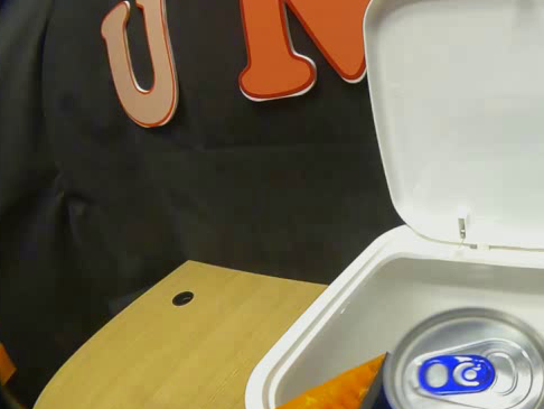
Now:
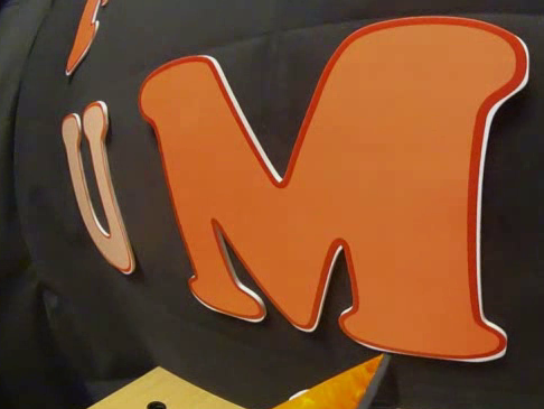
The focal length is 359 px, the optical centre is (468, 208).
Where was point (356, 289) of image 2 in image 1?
hidden
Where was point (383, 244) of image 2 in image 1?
out of view
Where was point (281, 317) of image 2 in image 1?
[333, 74]
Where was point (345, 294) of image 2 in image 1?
hidden
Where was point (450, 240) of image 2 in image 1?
out of view
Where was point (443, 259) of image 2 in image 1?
out of view
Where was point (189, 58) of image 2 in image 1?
out of view
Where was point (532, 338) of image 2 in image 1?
out of view
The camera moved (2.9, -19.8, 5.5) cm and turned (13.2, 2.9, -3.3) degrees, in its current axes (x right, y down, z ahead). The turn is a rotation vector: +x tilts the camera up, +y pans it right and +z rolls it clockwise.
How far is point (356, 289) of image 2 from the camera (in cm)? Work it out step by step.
Same point in image 1: hidden, so can't triangulate
Depth by eye: about 26.1 cm
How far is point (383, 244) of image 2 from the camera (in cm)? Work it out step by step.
Same point in image 1: out of view, so can't triangulate
Depth by eye: about 24.2 cm
